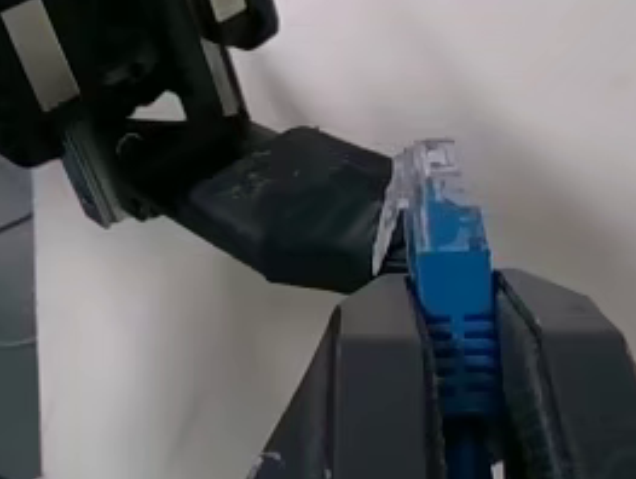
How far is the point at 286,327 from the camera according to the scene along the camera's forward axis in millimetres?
210

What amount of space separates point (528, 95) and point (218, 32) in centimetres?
7.6

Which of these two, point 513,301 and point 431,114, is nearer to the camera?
point 513,301

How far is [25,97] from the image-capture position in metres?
0.170

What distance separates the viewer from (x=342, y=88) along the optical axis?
0.845 feet

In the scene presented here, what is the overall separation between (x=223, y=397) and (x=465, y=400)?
128mm

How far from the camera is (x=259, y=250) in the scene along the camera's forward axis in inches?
6.16

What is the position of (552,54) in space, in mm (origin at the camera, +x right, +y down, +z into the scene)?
(55, -43, 221)

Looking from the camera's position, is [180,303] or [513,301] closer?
[513,301]

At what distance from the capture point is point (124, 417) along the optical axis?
0.726 feet

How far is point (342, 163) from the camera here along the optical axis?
164mm

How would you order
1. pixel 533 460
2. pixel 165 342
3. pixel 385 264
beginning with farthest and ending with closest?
pixel 165 342 > pixel 385 264 > pixel 533 460

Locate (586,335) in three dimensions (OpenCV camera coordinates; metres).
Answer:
(0.022, 0.008, 0.076)

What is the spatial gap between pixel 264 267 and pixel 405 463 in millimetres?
93

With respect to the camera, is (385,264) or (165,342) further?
(165,342)

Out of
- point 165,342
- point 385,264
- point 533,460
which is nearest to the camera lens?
point 533,460

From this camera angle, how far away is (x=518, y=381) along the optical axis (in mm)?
77

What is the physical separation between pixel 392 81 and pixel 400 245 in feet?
0.480

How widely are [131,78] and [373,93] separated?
8.4 centimetres

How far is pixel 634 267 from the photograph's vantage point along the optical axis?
176 mm

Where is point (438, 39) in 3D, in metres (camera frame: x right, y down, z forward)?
(0.032, -0.052, 0.247)

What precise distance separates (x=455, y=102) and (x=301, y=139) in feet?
0.217

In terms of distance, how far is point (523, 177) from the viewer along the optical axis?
0.667ft
